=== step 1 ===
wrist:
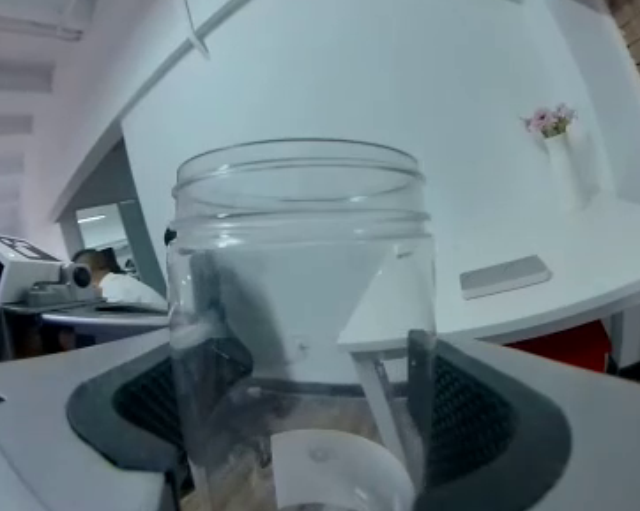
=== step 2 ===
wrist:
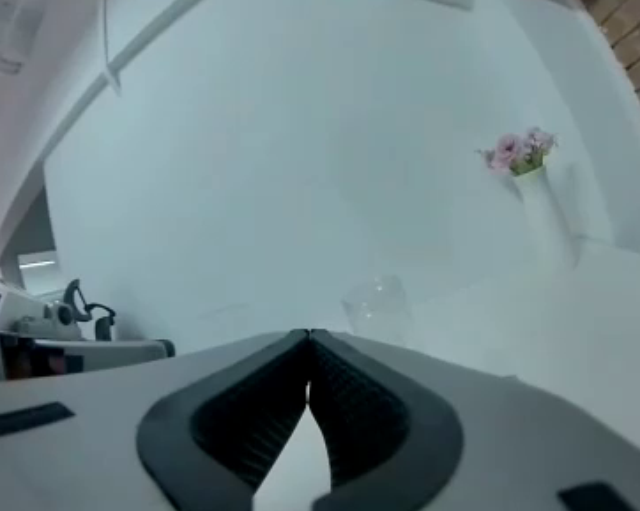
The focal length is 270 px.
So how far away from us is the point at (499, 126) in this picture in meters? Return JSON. {"answer_m": 0.567}
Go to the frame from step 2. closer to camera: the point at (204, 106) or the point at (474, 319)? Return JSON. {"answer": "point at (474, 319)"}
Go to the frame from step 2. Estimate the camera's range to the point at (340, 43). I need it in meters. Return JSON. {"answer_m": 0.626}
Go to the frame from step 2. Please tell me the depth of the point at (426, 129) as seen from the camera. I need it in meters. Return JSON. {"answer_m": 0.625}
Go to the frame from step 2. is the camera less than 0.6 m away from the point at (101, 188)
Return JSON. {"answer": false}
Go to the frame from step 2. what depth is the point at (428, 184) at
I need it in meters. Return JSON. {"answer_m": 0.657}
